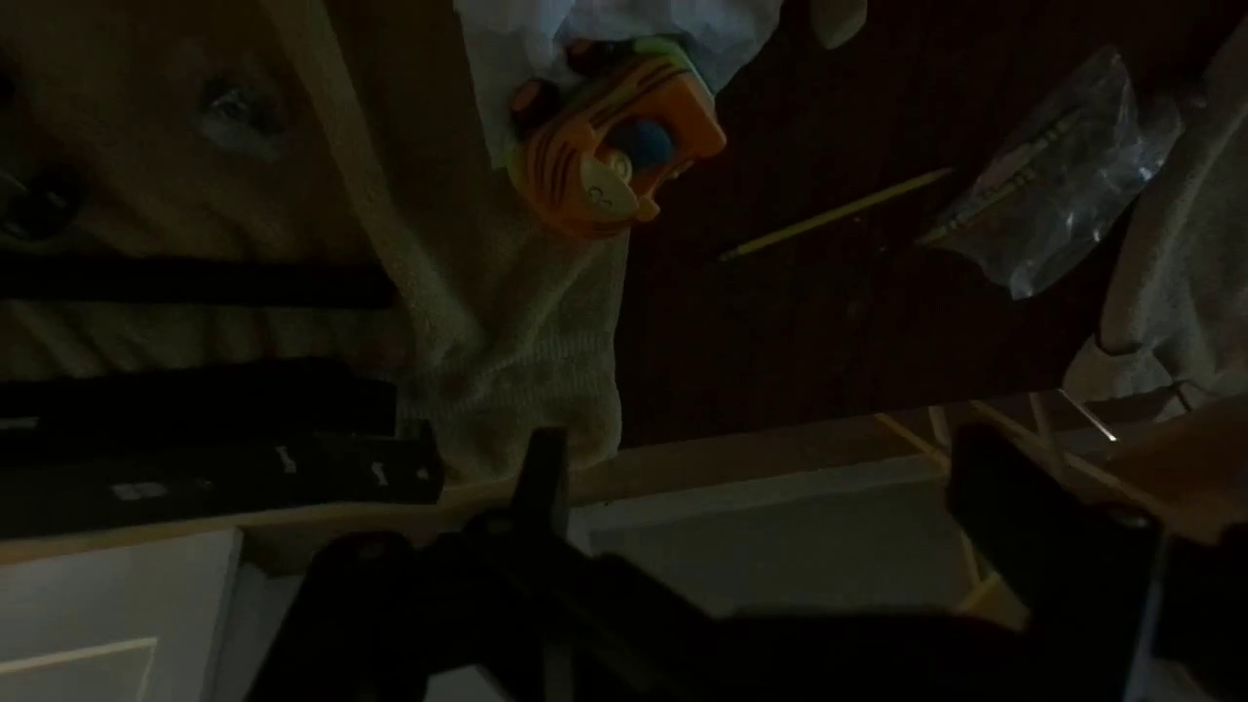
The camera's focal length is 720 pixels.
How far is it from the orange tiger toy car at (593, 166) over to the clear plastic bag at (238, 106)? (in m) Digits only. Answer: 0.181
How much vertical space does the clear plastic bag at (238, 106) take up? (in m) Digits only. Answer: 0.027
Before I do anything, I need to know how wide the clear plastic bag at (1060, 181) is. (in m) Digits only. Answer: 0.091
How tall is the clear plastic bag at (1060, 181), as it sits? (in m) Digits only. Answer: 0.047
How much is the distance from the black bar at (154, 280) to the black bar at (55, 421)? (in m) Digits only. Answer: 0.121
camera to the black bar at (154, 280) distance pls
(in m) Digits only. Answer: 0.415
